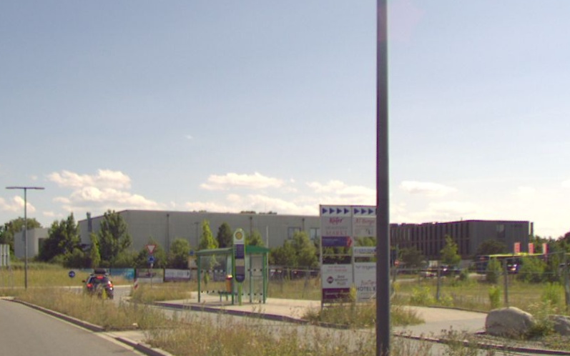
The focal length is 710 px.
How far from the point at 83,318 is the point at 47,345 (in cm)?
574

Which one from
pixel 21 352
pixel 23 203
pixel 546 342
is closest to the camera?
pixel 21 352

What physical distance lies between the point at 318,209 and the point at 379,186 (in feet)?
46.8

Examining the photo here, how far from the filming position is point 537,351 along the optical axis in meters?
14.4

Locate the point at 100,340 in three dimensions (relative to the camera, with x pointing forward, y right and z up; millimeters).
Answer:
(15677, -4226, -3600)

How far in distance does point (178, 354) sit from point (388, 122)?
576cm

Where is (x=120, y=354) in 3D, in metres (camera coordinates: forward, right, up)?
(12.67, -3.03, -3.15)

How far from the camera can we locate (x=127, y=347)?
13.5 metres

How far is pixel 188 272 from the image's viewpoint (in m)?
78.3

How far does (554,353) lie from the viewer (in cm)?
1309

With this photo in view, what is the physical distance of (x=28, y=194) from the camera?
45.9 m

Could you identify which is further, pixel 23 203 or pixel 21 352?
pixel 23 203

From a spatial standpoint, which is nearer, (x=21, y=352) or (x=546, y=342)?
(x=21, y=352)

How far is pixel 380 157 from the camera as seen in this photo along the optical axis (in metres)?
7.64

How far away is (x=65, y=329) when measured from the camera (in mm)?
20006

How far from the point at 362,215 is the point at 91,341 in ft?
32.1

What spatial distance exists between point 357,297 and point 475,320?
3.59 meters

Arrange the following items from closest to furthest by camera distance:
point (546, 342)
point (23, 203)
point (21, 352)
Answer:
point (21, 352), point (546, 342), point (23, 203)

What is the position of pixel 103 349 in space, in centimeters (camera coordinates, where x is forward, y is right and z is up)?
(1367, -362, -331)

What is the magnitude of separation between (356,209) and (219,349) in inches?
480

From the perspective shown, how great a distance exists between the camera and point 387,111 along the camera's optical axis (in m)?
7.64

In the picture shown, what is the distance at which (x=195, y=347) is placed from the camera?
1077cm
